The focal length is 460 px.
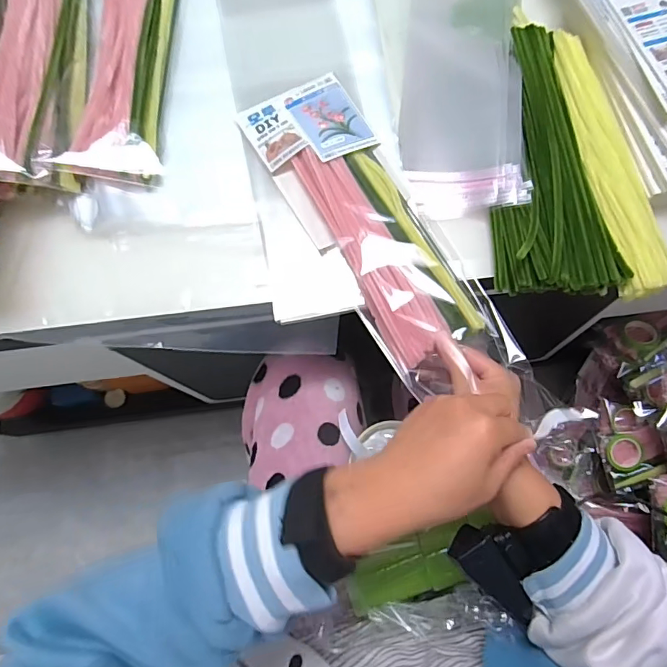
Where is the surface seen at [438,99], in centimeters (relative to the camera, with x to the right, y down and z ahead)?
(11.6, -25.0, 48.3)

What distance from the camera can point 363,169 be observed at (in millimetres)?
445

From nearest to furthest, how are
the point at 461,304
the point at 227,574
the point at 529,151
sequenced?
the point at 227,574, the point at 461,304, the point at 529,151

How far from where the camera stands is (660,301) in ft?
2.287

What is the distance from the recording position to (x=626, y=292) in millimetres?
393

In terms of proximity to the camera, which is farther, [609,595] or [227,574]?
[609,595]

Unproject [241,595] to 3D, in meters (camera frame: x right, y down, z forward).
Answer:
(-0.045, 0.137, 0.255)

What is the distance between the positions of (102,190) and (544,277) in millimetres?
421

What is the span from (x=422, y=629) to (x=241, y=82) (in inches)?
22.19

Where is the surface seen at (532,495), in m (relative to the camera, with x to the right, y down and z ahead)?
(0.146, 0.116, 0.316)

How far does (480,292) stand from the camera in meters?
0.397

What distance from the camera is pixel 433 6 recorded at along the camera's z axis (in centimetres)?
53.4

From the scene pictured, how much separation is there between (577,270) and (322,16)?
40.2cm

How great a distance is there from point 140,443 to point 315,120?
30.72 inches

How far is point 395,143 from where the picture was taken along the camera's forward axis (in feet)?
1.533

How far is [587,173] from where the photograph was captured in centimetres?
42.6

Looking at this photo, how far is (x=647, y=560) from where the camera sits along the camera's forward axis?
286mm

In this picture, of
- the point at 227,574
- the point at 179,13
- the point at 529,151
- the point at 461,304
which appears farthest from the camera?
the point at 179,13

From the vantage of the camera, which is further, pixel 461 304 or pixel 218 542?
pixel 461 304

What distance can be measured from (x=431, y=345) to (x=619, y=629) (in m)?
0.235

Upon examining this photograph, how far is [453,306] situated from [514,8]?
1.299ft

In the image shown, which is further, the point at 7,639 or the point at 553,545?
the point at 553,545

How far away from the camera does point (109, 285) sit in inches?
18.23
